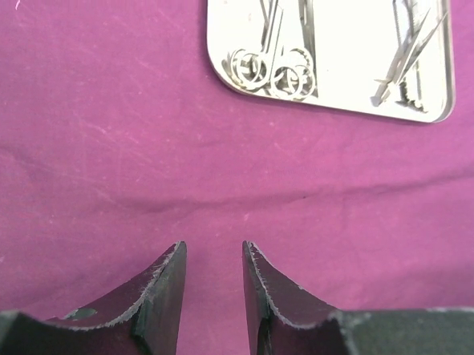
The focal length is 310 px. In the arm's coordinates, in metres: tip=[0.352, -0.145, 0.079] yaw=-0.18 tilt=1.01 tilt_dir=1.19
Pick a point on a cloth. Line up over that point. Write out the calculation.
Cloth: pixel (115, 151)
Spot straight below the gripper: (188, 243)
Gap right in the picture ≈ -0.049 m
Gap up in the picture ≈ 0.058 m
Picture right, in the arm's axes = (cos(yaw), sin(yaw)) = (cos(-0.18), sin(-0.18)) = (0.984, -0.179)
Picture up, in the arm's axes = (-sin(yaw), cos(yaw)) = (0.179, 0.984)
Move = gap right * picture right + gap up * picture up = -0.049 * (0.984, -0.179) + 0.058 * (0.179, 0.984) = (-0.038, 0.066) m
Goal = tip + move = (0.352, -0.145) + (-0.038, 0.066) = (0.314, -0.079) m
Length of the move = sqrt((-0.038)^2 + 0.066^2) = 0.076 m
Already lined up (within 0.02 m)? 0.076 >= 0.02, so no
